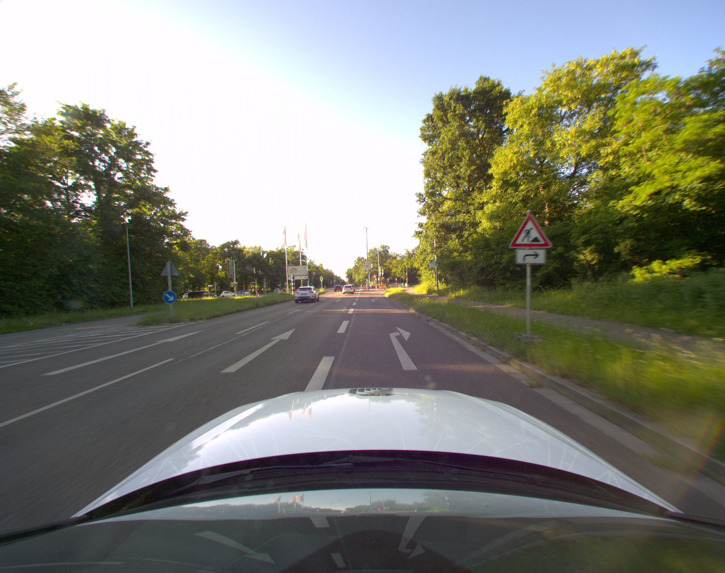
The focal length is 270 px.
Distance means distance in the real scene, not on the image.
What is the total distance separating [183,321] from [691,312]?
1737 cm

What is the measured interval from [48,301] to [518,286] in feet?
112

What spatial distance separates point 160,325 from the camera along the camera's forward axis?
39.1ft

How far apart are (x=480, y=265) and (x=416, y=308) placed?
21.6 ft

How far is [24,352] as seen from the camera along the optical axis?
7.27 metres

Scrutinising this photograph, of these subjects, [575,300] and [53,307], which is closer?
[575,300]

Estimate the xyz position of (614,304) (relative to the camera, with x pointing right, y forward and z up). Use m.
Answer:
(7.90, 8.69, -0.62)

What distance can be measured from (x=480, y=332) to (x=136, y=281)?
35.6 meters

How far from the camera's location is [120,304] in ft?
90.9

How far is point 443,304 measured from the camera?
1249 cm

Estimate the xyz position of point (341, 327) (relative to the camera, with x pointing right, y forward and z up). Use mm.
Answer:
(-961, 10025, -1546)

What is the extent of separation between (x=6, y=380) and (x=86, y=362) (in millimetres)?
1093

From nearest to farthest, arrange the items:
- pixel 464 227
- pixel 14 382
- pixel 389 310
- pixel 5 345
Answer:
pixel 14 382 → pixel 5 345 → pixel 389 310 → pixel 464 227

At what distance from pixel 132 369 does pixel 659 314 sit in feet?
41.1

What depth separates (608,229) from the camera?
46.2 feet

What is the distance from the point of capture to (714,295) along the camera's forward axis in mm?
6434

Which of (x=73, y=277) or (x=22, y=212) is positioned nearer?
(x=22, y=212)

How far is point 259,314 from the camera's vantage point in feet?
51.6

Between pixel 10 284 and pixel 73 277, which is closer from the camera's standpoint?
pixel 10 284

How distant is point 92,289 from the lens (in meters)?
24.8

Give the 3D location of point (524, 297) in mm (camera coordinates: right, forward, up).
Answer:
(9002, 15516, -697)

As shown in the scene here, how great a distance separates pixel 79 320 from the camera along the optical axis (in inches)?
703

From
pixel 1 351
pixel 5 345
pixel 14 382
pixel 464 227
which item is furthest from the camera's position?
pixel 464 227
